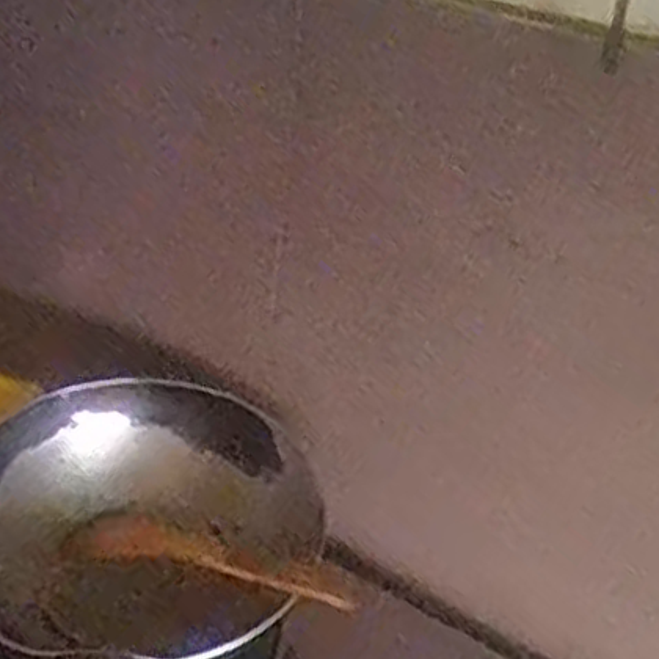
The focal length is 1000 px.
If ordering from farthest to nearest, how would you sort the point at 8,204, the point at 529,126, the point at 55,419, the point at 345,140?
the point at 8,204 > the point at 55,419 > the point at 345,140 > the point at 529,126

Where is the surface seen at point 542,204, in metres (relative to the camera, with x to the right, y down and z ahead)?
(0.164, -0.096, 0.767)

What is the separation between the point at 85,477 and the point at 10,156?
359mm

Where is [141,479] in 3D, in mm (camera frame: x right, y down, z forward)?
(-161, 128, 879)

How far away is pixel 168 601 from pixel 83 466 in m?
0.163

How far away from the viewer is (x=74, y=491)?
2.855ft

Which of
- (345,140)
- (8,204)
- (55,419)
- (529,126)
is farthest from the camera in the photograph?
(8,204)

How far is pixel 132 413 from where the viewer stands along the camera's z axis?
892 millimetres

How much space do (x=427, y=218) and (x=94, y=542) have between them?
1.268ft

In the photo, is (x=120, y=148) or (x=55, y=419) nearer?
(x=55, y=419)

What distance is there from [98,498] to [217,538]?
0.107 meters

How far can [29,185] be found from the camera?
1.036 metres

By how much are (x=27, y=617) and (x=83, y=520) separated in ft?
0.419

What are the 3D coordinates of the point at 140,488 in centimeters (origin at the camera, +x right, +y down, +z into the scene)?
(-16.2, 13.5, 87.6)

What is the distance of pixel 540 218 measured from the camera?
2.547ft

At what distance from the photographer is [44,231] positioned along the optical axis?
1.093 metres

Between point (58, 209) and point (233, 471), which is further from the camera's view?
point (58, 209)

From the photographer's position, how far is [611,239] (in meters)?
0.770

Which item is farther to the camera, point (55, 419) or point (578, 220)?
point (55, 419)

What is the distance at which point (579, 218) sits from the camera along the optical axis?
2.503 feet

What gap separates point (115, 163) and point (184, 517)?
1.524ft

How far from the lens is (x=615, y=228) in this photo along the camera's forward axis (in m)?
0.758

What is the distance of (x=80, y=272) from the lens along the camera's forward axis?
3.768 feet
